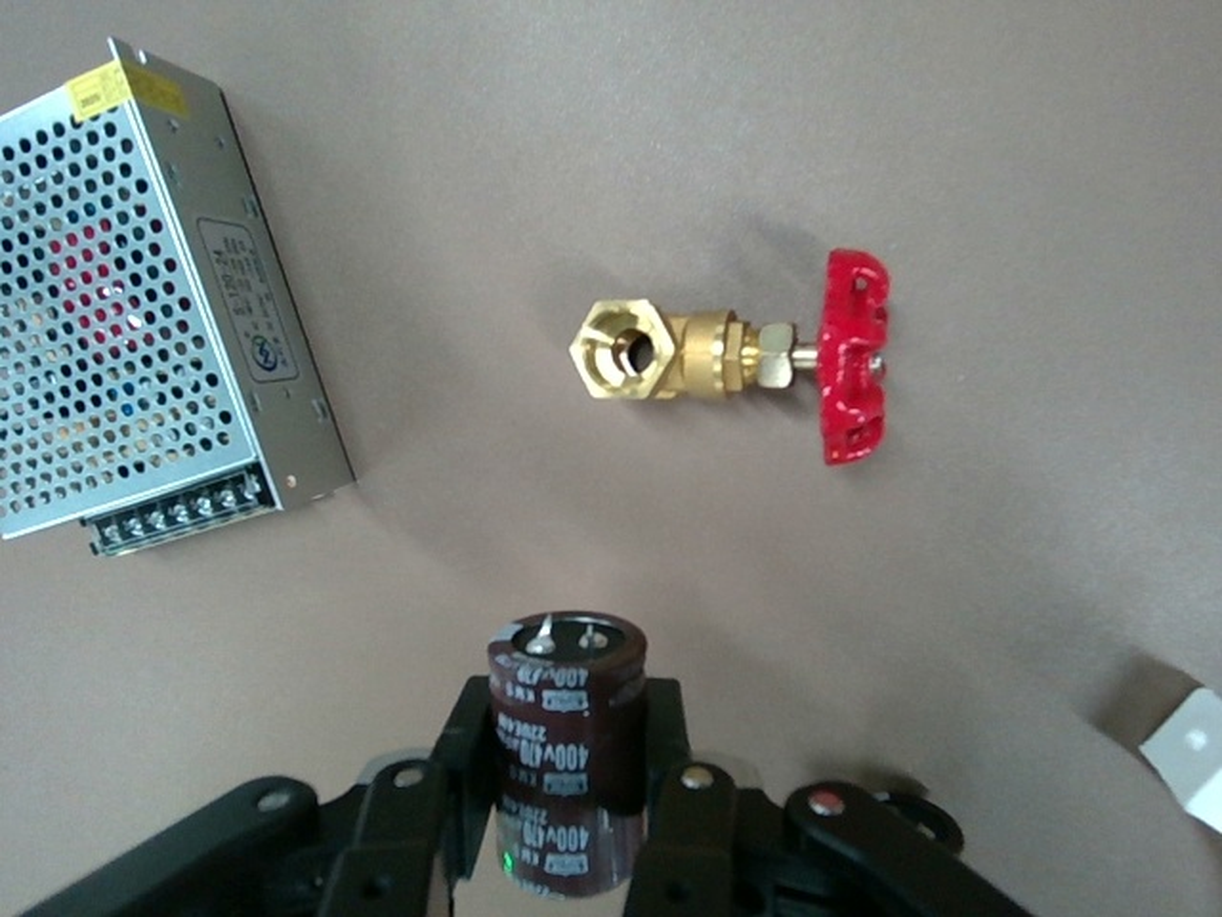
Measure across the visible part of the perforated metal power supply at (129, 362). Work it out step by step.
Actual span ~ 12.7 cm
Endpoints: (41, 98), (186, 533)
Apparent span = sqrt((186 - 41)**2 + (533 - 98)**2) = 459 px
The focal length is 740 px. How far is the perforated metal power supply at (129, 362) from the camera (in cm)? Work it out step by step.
Depth = focal length * actual span / apparent span = 740 * 12.7 / 459 = 20.5 cm
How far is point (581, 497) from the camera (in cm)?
22.6
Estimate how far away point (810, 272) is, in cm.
20.1
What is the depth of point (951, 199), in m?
0.19
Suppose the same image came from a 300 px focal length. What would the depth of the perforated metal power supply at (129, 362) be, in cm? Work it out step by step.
Depth = focal length * actual span / apparent span = 300 * 12.7 / 459 = 8.3 cm
